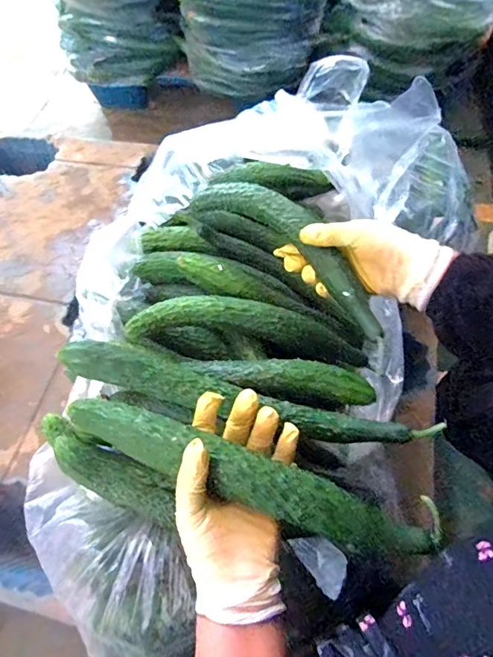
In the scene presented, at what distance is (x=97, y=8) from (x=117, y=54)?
0.141m

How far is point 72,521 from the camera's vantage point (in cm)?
45.0

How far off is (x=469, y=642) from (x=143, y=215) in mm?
530

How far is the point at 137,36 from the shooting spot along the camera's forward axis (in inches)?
45.93

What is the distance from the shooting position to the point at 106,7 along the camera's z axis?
1082mm

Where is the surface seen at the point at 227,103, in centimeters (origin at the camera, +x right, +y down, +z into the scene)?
(-5.7, -68.0, 130.5)

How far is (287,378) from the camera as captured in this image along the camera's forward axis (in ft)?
1.522

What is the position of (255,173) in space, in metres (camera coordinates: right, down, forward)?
(0.014, -0.231, 0.647)

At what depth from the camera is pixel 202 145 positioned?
25.36 inches

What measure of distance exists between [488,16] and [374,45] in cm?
30.7

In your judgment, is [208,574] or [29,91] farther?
[29,91]

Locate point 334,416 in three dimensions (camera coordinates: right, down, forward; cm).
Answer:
(8.6, 8.7, 42.7)

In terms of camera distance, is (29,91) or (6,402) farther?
(29,91)

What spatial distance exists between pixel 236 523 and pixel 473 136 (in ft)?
4.127

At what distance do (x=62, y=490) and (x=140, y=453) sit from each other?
0.219 metres

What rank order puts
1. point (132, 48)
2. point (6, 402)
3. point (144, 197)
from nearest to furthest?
point (144, 197)
point (6, 402)
point (132, 48)

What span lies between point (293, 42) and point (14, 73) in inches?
43.53

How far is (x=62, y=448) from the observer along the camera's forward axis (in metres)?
0.453

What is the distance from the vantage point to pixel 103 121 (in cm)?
143.9

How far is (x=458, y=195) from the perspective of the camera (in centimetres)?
73.9

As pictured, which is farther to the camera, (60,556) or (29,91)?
(29,91)

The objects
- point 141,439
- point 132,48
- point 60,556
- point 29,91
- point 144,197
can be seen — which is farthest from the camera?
point 29,91

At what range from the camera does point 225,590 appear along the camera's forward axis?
0.315m
